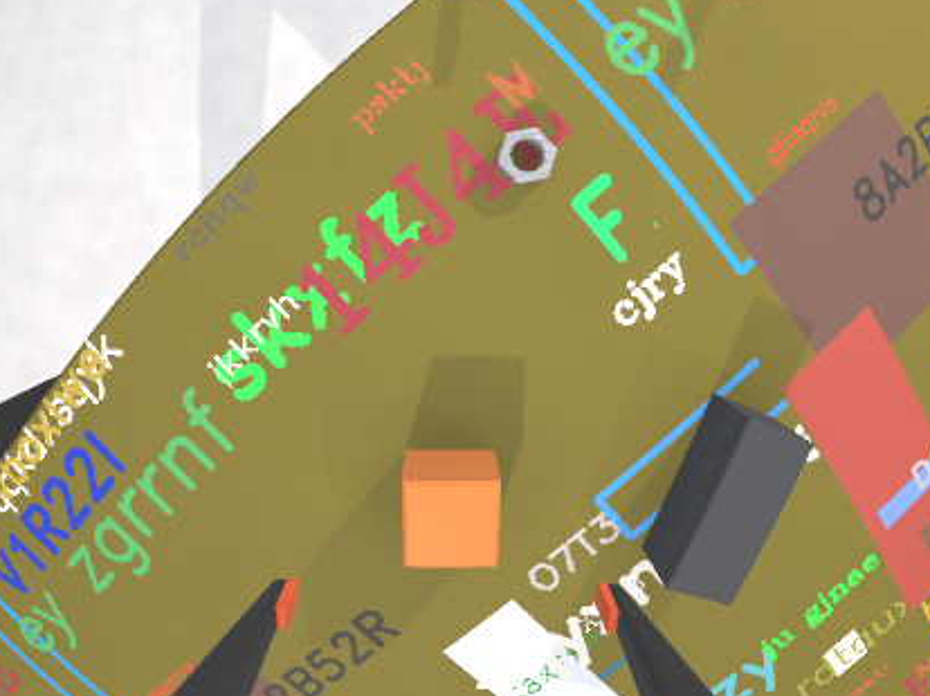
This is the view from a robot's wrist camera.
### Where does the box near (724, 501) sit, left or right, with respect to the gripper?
Going by the photo, right.

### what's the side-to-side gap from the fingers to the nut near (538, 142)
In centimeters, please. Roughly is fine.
That's 3 cm to the right.

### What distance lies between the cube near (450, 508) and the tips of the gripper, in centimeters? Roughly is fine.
Around 8 cm, I'd say.

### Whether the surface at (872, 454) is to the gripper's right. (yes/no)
yes

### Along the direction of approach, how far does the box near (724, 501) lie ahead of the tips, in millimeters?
Something like 82 mm.

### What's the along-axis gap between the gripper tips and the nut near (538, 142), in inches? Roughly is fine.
That'd be 4 in.

